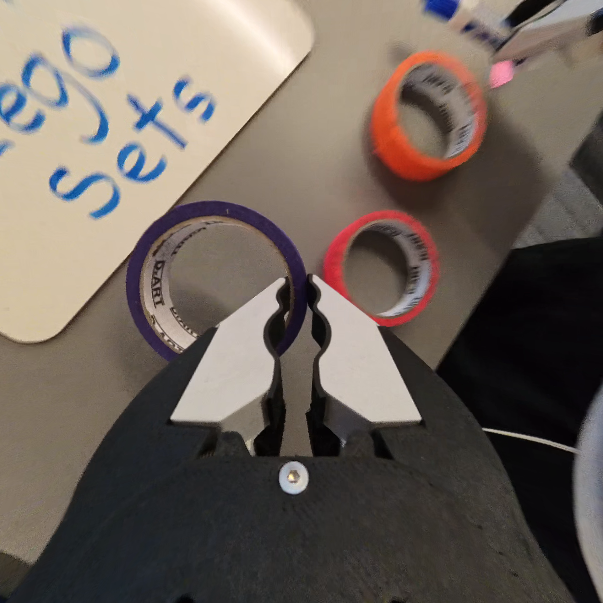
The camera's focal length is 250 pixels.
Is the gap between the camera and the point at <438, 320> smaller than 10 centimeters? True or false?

false

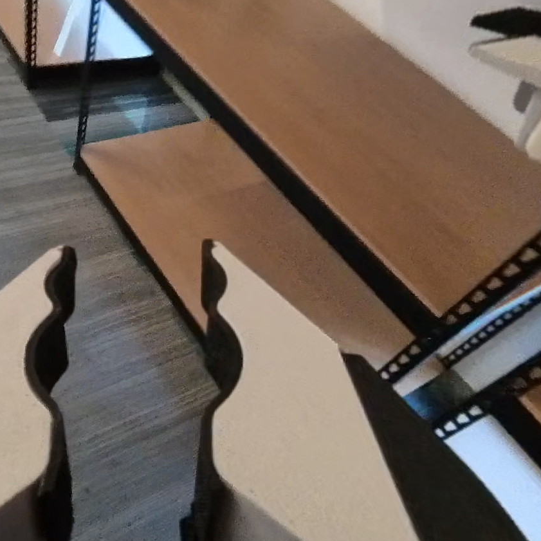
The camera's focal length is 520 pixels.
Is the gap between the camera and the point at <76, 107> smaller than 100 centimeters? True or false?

false

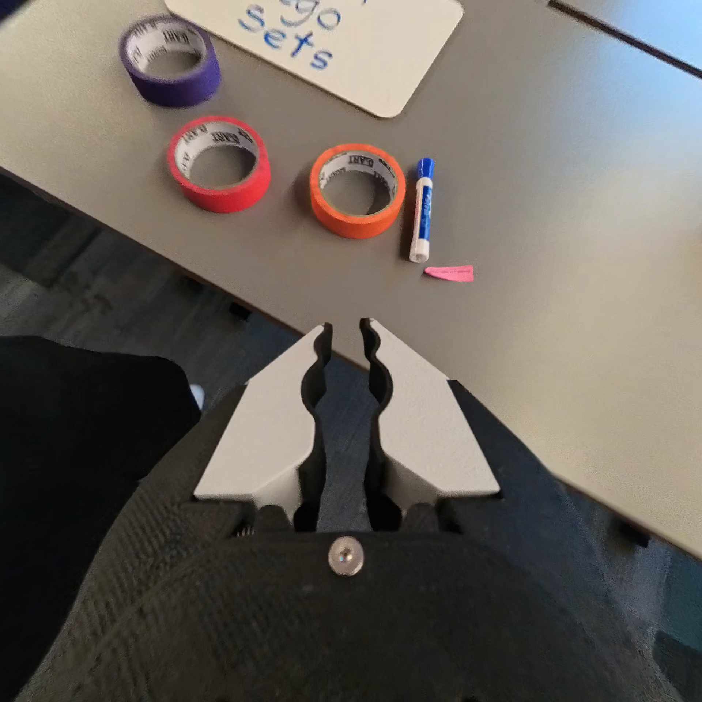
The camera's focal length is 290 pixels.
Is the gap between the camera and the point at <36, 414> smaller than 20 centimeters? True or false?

false

